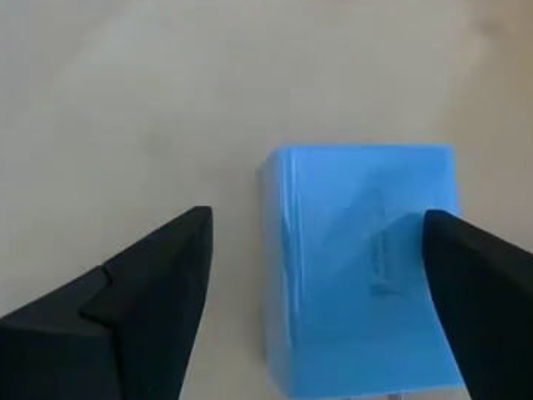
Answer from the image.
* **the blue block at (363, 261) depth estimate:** 4.0 inches.
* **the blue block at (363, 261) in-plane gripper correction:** Right: 0.4 inches, then down: 0.1 inches.
